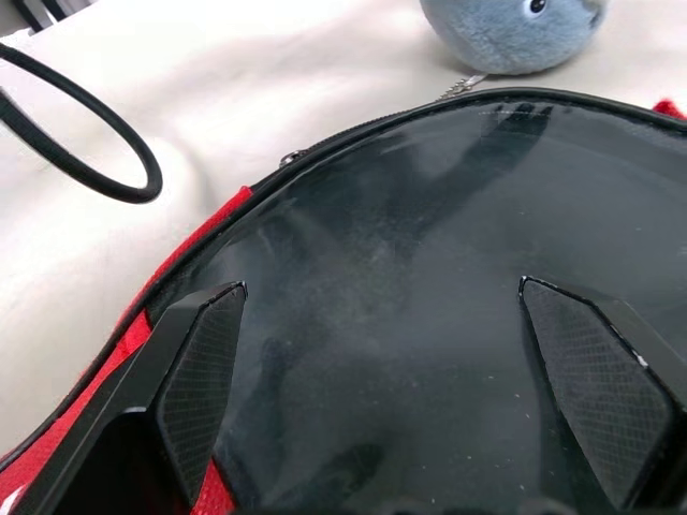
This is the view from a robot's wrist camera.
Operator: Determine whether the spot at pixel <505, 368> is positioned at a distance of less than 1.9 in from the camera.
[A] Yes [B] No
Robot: [B] No
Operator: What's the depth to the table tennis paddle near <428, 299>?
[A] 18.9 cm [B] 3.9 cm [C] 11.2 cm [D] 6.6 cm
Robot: [C] 11.2 cm
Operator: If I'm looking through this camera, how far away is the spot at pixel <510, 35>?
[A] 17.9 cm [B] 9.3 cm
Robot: [A] 17.9 cm
